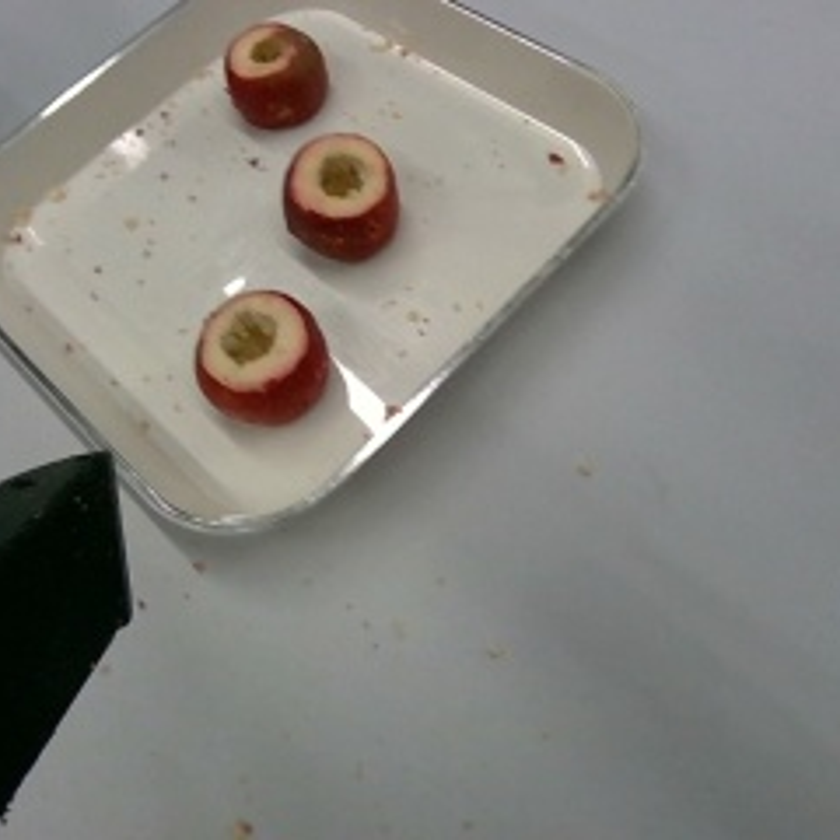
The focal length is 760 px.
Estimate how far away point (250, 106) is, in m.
0.216
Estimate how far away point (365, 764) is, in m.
0.151
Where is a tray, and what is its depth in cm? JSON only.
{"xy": [110, 225], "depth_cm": 21.8}
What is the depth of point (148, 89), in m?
0.234
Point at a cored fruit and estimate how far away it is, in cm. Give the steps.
Pixel: (264, 351)
Edges: (264, 292), (264, 425)
Apparent span = 425 - 292 = 133 px
Physical span ≈ 3.0 cm
Depth = focal length * physical span / apparent span = 760 * 3.0 / 133 = 17.1 cm
